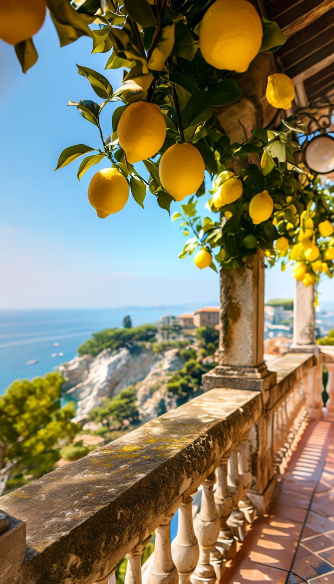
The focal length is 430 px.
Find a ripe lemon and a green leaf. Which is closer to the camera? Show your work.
Ripe lemon: pixel (141, 131), depth ≈ 55.1 cm
Green leaf: pixel (72, 154), depth ≈ 65.1 cm
Depths: 55.1 < 65.1
Closer: ripe lemon
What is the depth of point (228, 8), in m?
0.53
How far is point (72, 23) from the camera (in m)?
0.49
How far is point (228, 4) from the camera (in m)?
0.53
